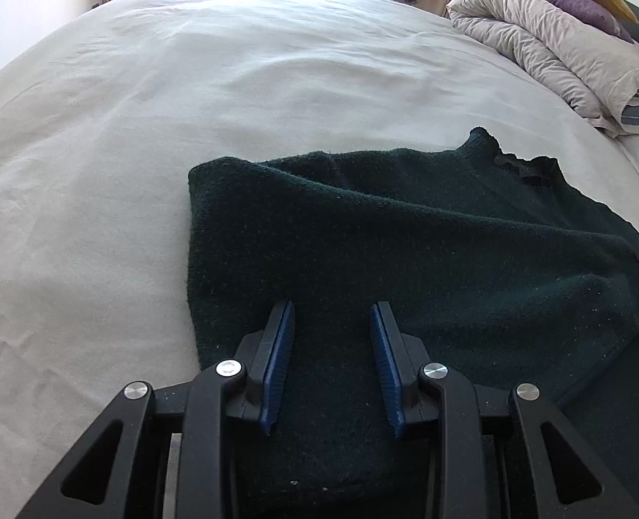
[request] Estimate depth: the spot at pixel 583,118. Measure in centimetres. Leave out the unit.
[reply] 63.1
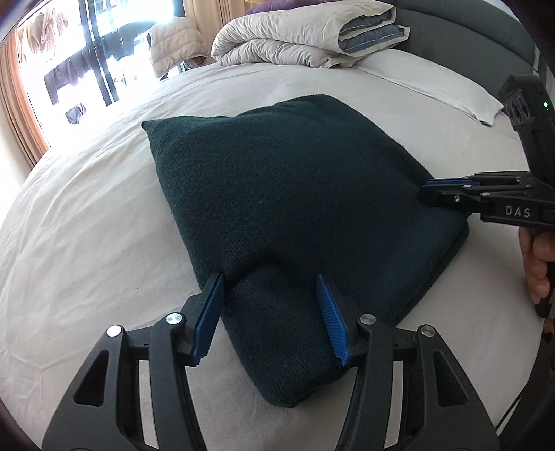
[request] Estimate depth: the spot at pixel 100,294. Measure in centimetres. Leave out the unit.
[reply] 17.9
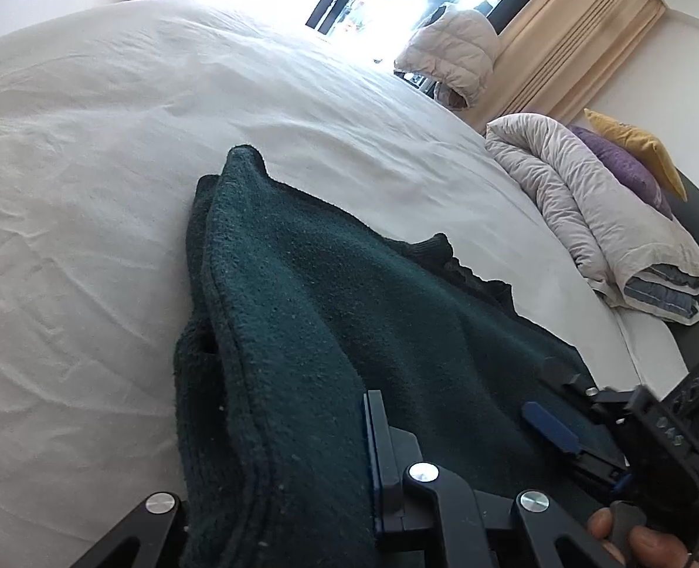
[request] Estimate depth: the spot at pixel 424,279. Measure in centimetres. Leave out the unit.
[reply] 30.6
